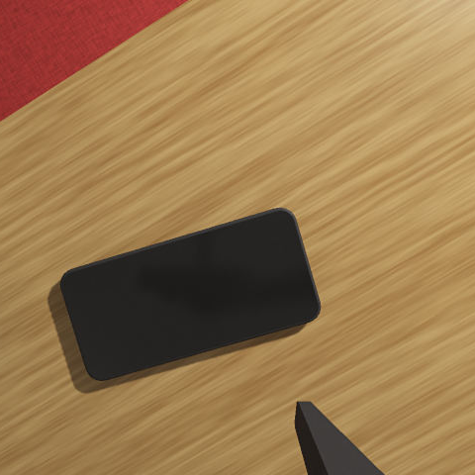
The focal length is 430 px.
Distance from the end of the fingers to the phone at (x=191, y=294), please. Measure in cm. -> Looks like 15.4 centimeters.
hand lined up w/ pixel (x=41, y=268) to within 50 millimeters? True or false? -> false
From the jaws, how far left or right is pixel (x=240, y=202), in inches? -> 1.8 inches to the right, approximately.
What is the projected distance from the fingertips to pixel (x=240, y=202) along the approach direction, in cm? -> Approx. 17.0 centimeters.
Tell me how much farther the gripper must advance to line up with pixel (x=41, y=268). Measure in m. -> Around 0.163 meters to go.
